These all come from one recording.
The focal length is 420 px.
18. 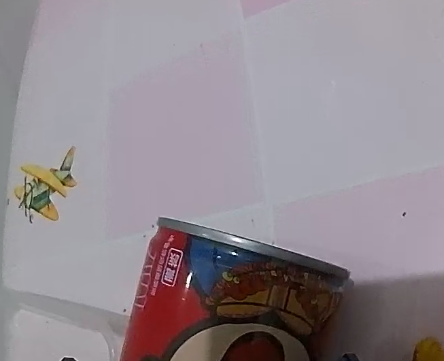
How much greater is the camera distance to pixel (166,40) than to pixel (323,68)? 4.7 cm
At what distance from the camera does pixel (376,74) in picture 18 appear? 12.9 cm
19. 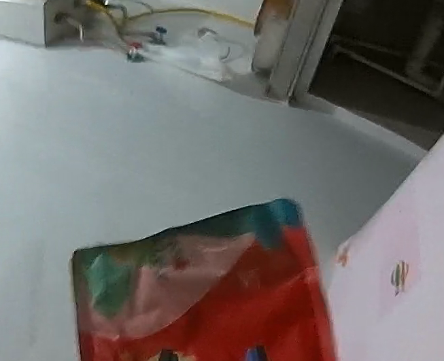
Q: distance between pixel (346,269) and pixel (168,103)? 65.1 cm
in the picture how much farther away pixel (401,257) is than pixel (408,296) 6.1 cm
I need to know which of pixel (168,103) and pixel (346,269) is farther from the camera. pixel (168,103)
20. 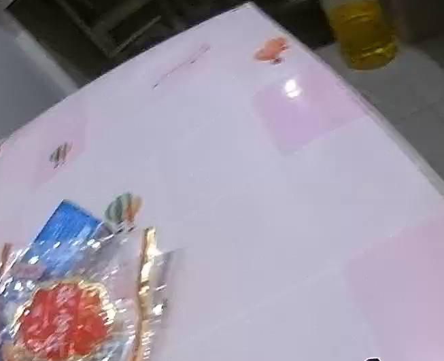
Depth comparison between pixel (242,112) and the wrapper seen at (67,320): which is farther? pixel (242,112)
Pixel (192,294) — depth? 25.7 cm
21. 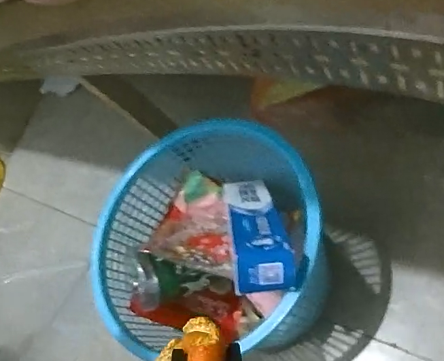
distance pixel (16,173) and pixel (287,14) 96.4 cm
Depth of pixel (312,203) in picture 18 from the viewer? 12.9 cm
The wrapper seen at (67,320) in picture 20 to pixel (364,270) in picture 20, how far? 19.8 cm
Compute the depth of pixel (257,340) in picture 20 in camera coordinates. 21.2 cm
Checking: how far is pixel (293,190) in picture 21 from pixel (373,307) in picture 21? 19.2 cm
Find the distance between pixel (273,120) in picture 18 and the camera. 14.5 cm
